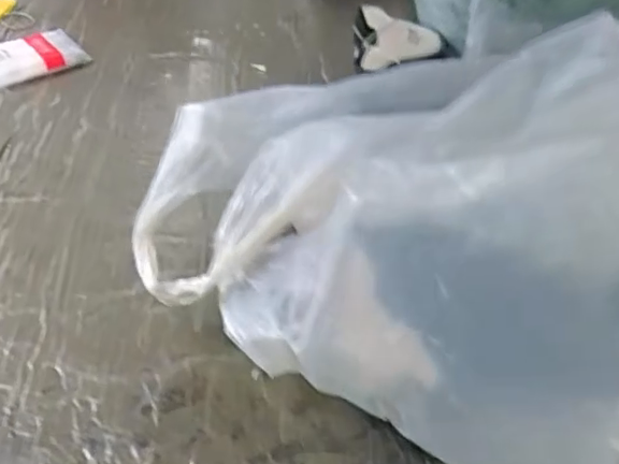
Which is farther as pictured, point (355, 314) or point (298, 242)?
point (298, 242)

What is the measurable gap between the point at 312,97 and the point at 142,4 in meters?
0.535

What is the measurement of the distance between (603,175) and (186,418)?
308 mm

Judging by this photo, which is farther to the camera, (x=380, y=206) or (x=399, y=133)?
(x=399, y=133)

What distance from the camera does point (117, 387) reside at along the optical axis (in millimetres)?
458

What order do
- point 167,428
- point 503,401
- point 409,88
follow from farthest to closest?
point 409,88 → point 167,428 → point 503,401

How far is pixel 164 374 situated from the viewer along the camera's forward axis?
471 millimetres

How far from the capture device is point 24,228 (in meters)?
0.574

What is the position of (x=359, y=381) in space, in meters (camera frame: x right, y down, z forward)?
(0.028, 0.093, 0.405)

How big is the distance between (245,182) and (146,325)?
14.6 cm

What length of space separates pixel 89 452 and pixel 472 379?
0.836 feet

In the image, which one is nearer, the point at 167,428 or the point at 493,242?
the point at 493,242

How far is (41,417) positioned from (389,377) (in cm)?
24.9

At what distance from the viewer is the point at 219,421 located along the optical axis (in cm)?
45.1

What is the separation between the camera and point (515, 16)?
62.0 centimetres

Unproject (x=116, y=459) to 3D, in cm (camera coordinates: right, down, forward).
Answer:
(-13.3, 15.5, 41.7)

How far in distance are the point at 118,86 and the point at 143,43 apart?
120 mm

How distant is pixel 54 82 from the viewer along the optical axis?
30.22 inches

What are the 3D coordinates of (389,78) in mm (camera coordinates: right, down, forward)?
(70, -141, 579)

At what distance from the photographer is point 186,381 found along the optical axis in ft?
1.541

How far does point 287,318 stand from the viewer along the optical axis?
1.364 feet

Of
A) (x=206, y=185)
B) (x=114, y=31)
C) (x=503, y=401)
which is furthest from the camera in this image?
(x=114, y=31)

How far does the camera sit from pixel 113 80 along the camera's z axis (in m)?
0.764
